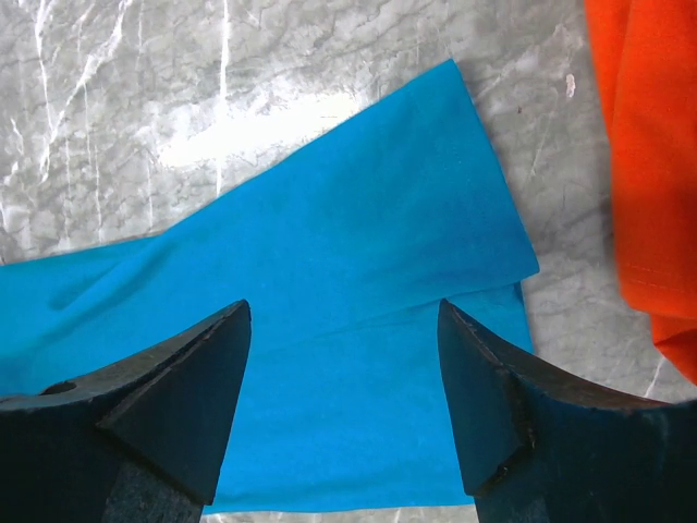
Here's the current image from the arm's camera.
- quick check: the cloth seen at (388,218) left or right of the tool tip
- right
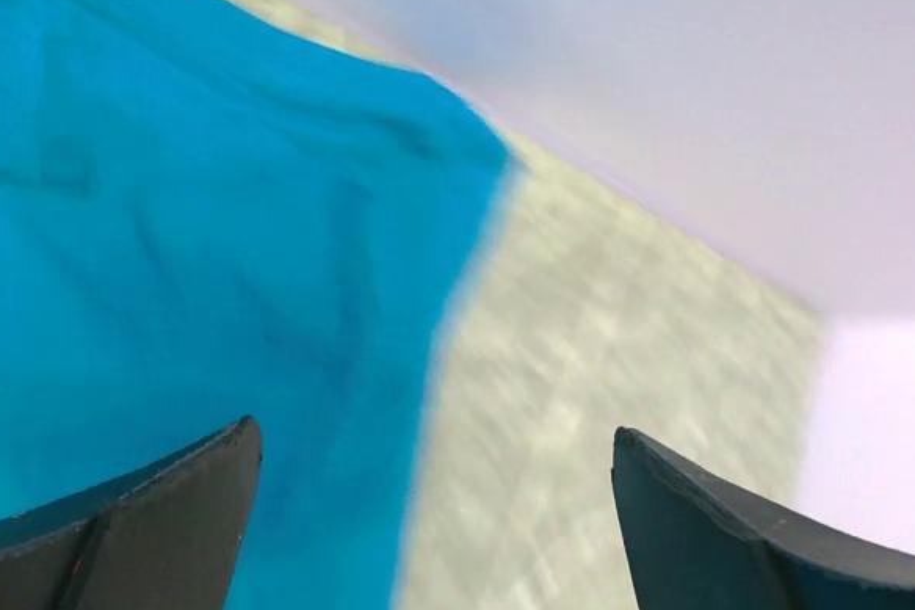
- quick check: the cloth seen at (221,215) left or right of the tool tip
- left
